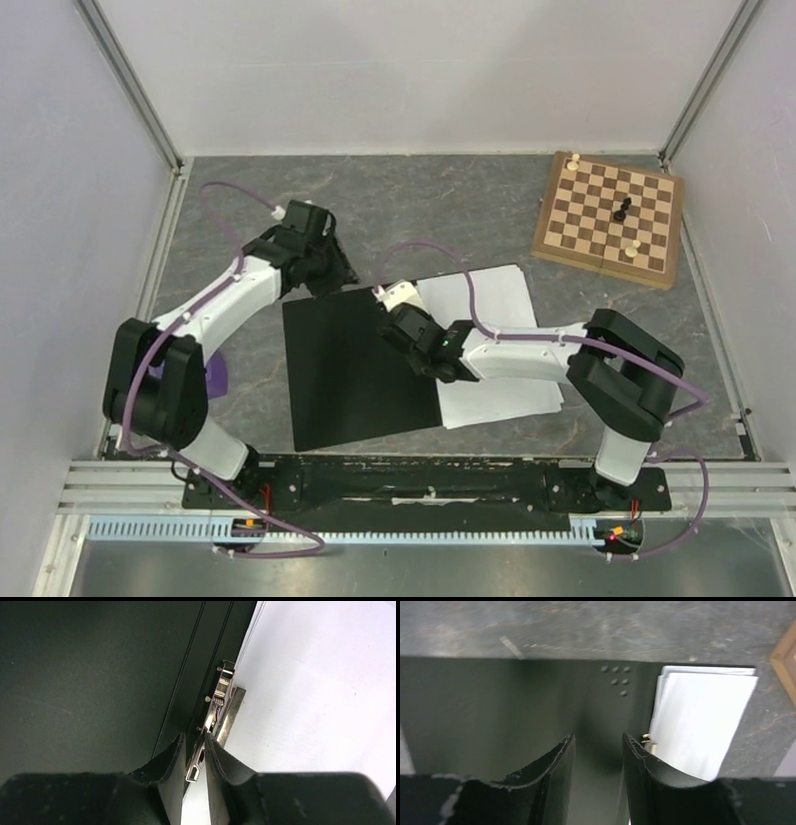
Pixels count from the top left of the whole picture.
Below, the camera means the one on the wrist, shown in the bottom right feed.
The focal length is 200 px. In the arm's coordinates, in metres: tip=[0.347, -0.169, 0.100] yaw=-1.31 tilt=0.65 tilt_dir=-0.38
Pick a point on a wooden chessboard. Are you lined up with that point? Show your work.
Wooden chessboard: pixel (785, 662)
Going straight down, the gripper lands at: (564, 702)
Error right in the image ≈ 0.394 m
Error up in the image ≈ 0.028 m
Image right, in the arm's axes = (cos(yaw), sin(yaw)) = (cos(-1.31), sin(-1.31)) = (0.258, -0.966)
Image up, in the arm's axes = (-sin(yaw), cos(yaw)) = (0.966, 0.258)
Move = error right × image right + error up × image up = 0.394 × (0.258, -0.966) + 0.028 × (0.966, 0.258) = (0.129, -0.373) m
Goal = tip + move = (0.347, -0.169) + (0.129, -0.373) = (0.476, -0.542) m
Length of the move = √(0.129² + (-0.373)²) = 0.395 m
Lined up (within 0.02 m)? 0.395 ≥ 0.02, so no
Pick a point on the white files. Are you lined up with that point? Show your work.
White files: pixel (699, 718)
Going straight down, the gripper lands at: (564, 702)
Error right in the image ≈ 0.229 m
Error up in the image ≈ -0.059 m
Image right, in the arm's axes = (cos(yaw), sin(yaw)) = (cos(-1.31), sin(-1.31)) = (0.258, -0.966)
Image up, in the arm's axes = (-sin(yaw), cos(yaw)) = (0.966, 0.258)
Move = error right × image right + error up × image up = 0.229 × (0.258, -0.966) + (-0.059) × (0.966, 0.258) = (0.002, -0.236) m
Goal = tip + move = (0.347, -0.169) + (0.002, -0.236) = (0.349, -0.405) m
Length of the move = √(0.002² + (-0.236)²) = 0.236 m
Lined up (within 0.02 m)? 0.236 ≥ 0.02, so no
